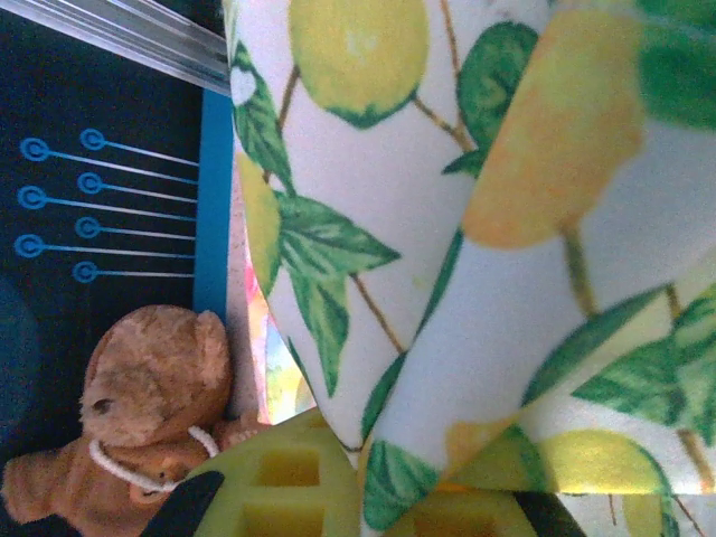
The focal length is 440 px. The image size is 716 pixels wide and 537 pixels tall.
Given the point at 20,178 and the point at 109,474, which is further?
the point at 20,178

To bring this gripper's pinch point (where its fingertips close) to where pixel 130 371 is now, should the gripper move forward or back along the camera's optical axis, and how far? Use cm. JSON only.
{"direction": "forward", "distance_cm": 20.3}

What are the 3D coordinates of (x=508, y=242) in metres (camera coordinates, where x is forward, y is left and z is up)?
(0.046, -0.016, 0.003)

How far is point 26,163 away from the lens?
1.076 ft

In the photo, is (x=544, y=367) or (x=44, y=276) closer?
(x=544, y=367)

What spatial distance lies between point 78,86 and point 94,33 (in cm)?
4.6

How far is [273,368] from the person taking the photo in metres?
0.28

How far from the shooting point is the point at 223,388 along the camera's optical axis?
327mm

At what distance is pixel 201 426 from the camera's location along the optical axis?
1.030 feet

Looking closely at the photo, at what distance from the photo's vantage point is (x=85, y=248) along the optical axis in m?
0.36

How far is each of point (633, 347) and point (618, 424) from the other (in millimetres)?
11

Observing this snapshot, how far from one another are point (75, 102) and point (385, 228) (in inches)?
15.83

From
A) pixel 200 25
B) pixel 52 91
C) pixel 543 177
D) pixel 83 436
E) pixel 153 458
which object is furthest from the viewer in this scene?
pixel 200 25

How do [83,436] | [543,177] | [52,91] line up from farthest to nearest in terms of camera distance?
[52,91] > [83,436] > [543,177]

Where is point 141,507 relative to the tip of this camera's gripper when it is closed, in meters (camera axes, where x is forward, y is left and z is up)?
(0.201, 0.149, -0.129)

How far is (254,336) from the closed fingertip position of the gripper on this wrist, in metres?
0.20

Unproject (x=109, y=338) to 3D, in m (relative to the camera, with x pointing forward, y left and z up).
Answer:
(0.320, 0.184, -0.052)

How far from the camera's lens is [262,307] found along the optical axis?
0.908ft

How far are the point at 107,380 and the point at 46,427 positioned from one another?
9.2cm

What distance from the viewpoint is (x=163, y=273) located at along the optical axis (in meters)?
0.41

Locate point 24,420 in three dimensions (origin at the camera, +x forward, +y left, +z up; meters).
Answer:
(0.322, 0.250, -0.114)

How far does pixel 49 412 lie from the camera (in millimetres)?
334

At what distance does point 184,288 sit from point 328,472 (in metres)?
0.39

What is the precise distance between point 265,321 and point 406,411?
0.23 metres

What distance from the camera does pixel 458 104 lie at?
0.05m

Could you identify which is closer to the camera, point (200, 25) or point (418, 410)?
point (418, 410)

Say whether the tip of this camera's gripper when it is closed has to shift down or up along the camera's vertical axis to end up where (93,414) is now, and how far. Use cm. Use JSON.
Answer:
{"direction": "down", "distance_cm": 6.4}
